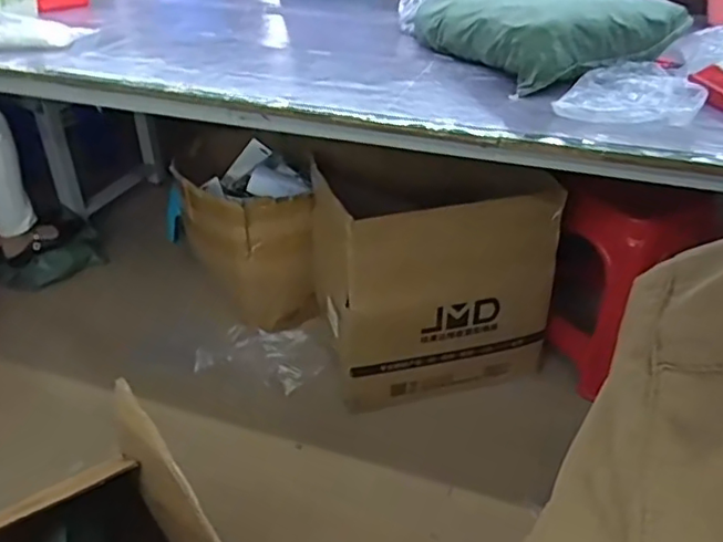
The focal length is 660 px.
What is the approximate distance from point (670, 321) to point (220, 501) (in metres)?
1.331

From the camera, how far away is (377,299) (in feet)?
4.502

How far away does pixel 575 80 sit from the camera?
1249mm

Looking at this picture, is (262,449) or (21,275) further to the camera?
(21,275)

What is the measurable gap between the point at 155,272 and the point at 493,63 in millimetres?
1239

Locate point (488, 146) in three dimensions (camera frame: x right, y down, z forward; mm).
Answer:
(215, -210, 1107)

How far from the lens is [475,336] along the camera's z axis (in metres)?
1.459

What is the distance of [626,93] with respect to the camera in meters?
1.170

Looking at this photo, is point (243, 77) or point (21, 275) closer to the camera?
point (243, 77)

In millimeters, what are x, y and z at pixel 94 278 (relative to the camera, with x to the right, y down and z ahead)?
(-782, 21, 1968)

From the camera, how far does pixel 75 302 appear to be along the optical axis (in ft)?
6.505

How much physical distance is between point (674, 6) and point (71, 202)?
5.775ft

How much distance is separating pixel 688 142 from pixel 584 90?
0.710 ft

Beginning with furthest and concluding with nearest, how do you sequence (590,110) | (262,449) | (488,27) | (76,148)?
(76,148) → (262,449) → (488,27) → (590,110)

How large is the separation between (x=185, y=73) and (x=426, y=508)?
1024 mm

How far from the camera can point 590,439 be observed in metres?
0.248

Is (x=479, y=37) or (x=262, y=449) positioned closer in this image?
(x=479, y=37)

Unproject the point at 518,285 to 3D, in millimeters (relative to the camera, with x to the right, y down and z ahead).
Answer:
(340, 32, 1415)

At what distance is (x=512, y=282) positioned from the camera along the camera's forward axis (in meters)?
1.407

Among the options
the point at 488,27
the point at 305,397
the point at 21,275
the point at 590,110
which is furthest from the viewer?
the point at 21,275

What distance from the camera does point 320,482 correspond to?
4.590 ft

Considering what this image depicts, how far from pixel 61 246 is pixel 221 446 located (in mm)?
908

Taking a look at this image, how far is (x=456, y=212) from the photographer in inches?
50.24
